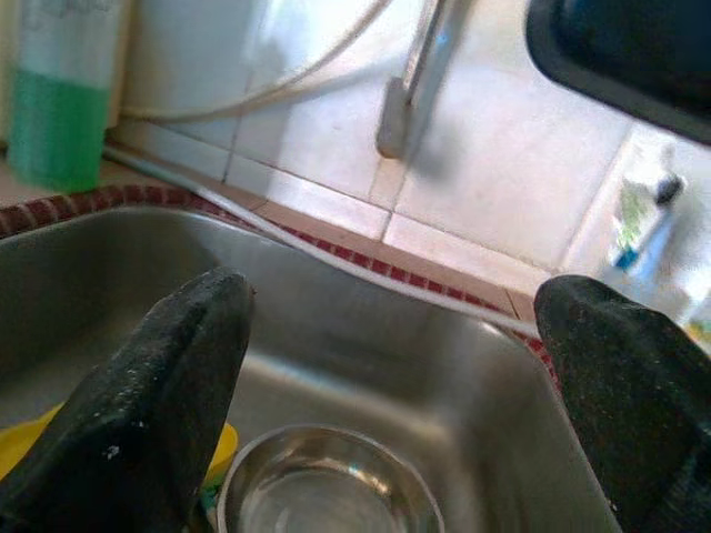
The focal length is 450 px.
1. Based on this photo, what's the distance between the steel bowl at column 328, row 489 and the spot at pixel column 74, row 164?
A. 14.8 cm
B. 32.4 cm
B. 32.4 cm
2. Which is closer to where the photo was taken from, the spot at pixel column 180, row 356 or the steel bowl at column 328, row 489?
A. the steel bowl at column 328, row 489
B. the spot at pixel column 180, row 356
B. the spot at pixel column 180, row 356
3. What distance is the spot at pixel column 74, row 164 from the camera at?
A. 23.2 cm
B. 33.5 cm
B. 33.5 cm
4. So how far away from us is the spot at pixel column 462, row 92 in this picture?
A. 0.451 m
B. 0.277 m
A. 0.451 m
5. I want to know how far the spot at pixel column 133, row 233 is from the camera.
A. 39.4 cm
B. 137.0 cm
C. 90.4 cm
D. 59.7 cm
A. 39.4 cm
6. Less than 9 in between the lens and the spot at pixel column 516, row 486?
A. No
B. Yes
A. No
